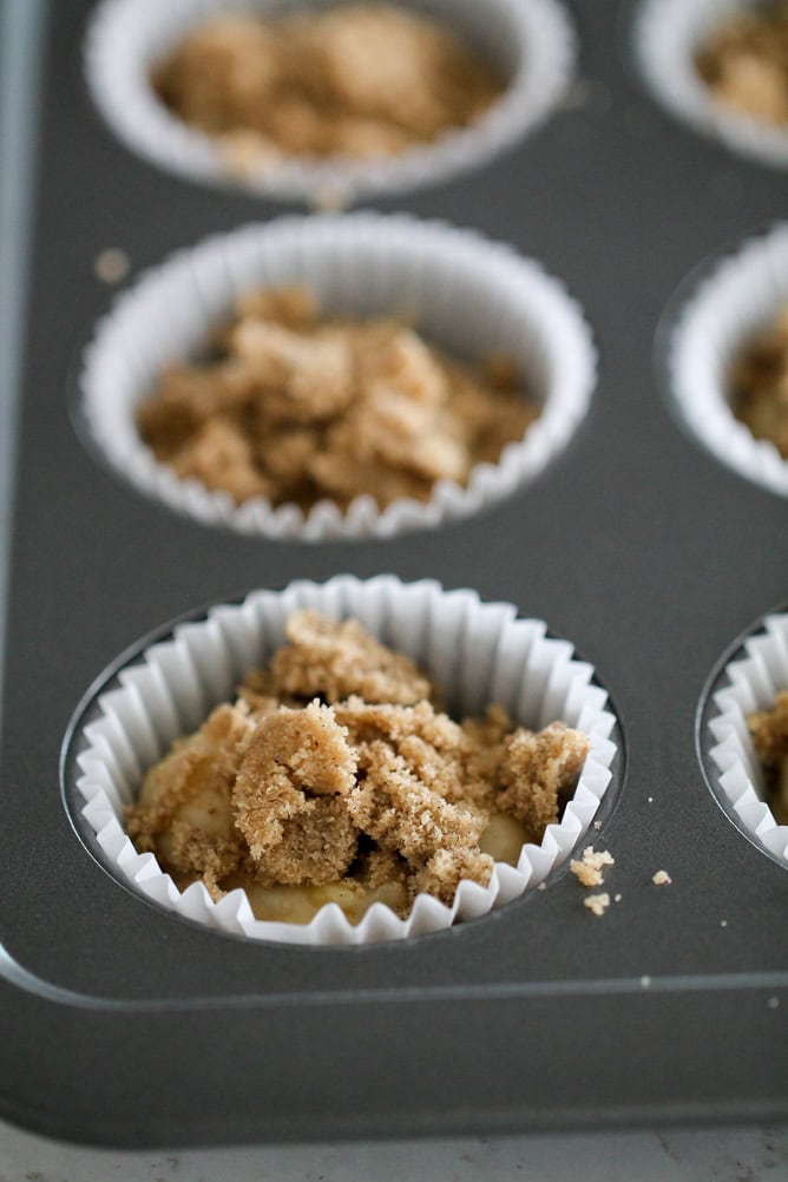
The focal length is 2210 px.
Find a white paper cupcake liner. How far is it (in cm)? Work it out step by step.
Location: (394, 618)
Opposite edges: (77, 760), (606, 698)
Span in the image = √((606 - 77)² + (760 - 698)²) = 533 px
True span ≈ 6.7 cm
Distance from the camera = focal length × true span / span in the image = 2210 × 6.7 / 533 = 27.8 cm
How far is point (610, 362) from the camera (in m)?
0.31
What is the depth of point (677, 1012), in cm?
23.7
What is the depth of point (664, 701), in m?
0.27
